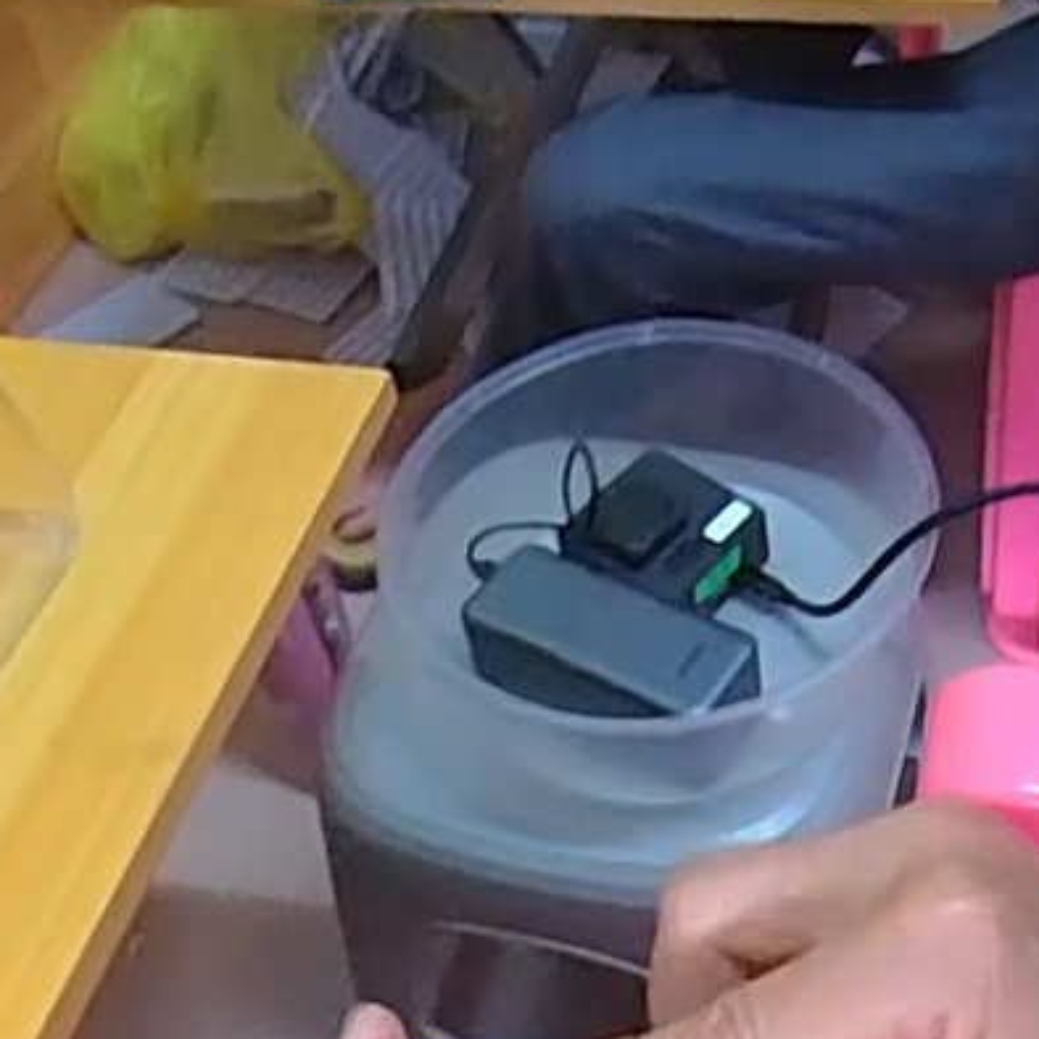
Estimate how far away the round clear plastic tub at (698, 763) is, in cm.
71.6
